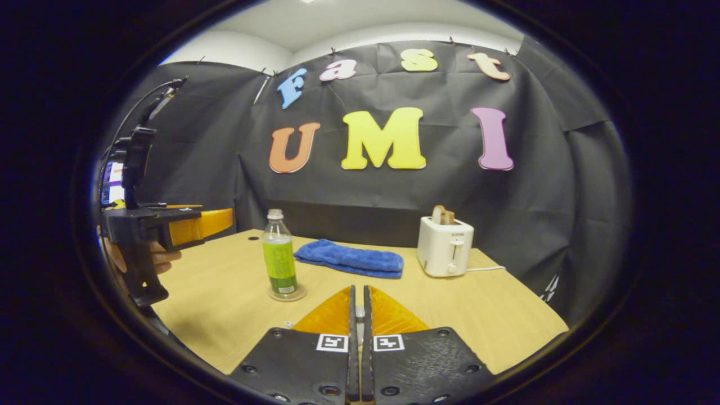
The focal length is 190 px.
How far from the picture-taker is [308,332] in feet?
0.219

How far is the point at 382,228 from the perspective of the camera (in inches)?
27.50

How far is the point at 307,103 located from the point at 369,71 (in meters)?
0.400

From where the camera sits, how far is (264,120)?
2.962ft

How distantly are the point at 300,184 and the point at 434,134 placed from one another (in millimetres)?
636

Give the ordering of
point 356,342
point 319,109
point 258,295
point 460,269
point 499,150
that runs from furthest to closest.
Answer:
point 319,109 > point 499,150 > point 460,269 > point 258,295 > point 356,342

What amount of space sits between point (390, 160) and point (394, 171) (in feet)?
0.171

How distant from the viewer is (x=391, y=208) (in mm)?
677

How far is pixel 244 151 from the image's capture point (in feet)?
2.984

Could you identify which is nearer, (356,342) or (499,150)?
(356,342)

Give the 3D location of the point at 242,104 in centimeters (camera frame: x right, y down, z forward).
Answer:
(-84.3, -82.2, 86.0)

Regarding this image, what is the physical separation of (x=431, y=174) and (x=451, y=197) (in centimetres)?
12.3

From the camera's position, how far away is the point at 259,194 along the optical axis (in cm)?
88.0

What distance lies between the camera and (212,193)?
2.723 ft

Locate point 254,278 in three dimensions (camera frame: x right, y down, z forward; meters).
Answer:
(-0.284, 0.217, 0.383)

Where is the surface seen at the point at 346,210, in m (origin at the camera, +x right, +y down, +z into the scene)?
(-0.059, 0.018, 0.732)

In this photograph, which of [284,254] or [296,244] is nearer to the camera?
[284,254]

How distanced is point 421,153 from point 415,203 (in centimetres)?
22.2

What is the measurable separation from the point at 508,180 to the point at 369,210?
56.6 cm

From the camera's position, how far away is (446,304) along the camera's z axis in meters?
0.298

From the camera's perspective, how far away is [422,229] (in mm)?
567

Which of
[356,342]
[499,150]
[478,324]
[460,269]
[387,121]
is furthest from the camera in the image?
[387,121]

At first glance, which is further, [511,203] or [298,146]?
[298,146]
